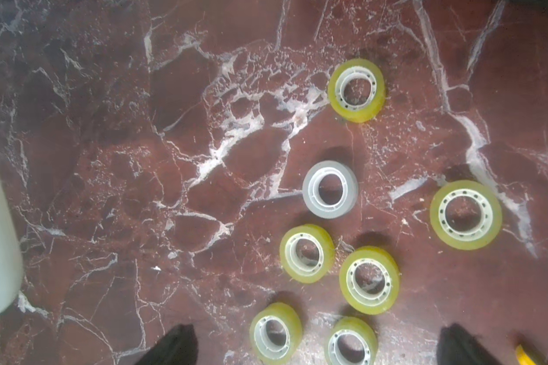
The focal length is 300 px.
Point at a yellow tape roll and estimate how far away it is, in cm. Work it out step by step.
Pixel: (358, 68)
Endpoints: (332, 74), (382, 105)
Size in pixels = √((382 − 332)² + (105 − 74)²) = 59 px
Real size ≈ 5.1 cm
Depth = focal length × real size / size in pixels = 300 × 5.1 / 59 = 25.9 cm
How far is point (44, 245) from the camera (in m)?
0.402
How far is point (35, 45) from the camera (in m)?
0.433
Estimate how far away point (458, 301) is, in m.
0.234
